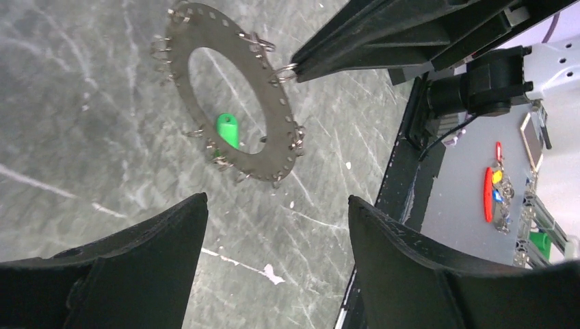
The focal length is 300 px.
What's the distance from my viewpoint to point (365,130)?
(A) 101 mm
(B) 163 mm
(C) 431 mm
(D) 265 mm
(C)
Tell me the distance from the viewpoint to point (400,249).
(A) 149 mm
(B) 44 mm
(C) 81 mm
(C)
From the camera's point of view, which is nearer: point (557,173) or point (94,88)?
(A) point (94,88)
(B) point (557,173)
(A)
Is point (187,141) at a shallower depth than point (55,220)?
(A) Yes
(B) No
(B)
